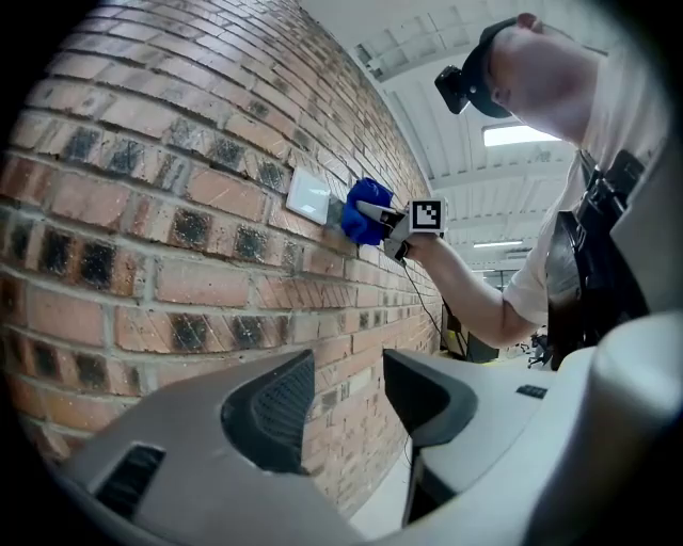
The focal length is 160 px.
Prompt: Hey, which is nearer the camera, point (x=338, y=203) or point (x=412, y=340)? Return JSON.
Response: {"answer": "point (x=338, y=203)"}

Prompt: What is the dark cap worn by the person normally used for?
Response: A cap is normally worn on the head to shade the face or cover the hair.

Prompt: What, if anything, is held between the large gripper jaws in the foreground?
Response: The large gripper jaws in the foreground are open and hold nothing.

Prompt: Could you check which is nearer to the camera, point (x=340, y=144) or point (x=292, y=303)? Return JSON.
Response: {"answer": "point (x=292, y=303)"}

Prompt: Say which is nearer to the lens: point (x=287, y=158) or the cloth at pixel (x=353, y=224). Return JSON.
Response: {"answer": "point (x=287, y=158)"}

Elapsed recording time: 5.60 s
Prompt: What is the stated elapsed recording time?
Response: 5.60 seconds

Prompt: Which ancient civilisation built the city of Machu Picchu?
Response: The Inca civilisation

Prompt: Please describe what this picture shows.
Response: A person wearing a cap with a head-mounted device holds a blue cloth-like item against a brick wall beside a white panel, with gripper jaws in the foreground.

